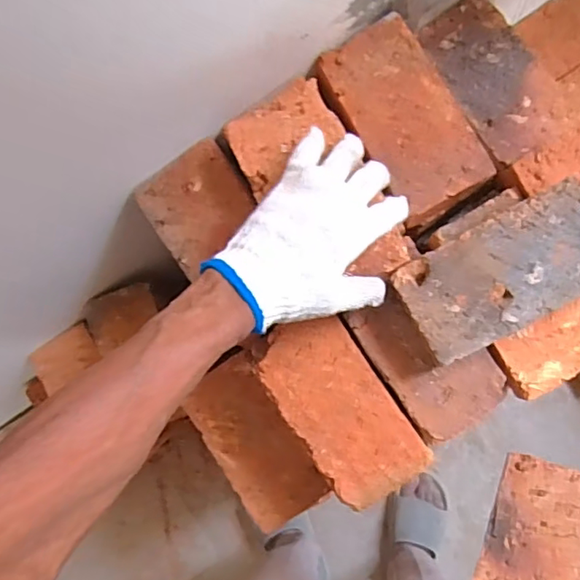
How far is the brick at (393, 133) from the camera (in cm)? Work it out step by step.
Edges: (351, 36), (457, 204)
Actual span: about 20.0 cm
Span in the image = sqrt((457 - 351)^2 + (204 - 36)^2) = 199 px
Focal length: about 570 px
Distance from the camera = focal length * actual span / span in the image = 570 * 20.0 / 199 = 57.3 cm
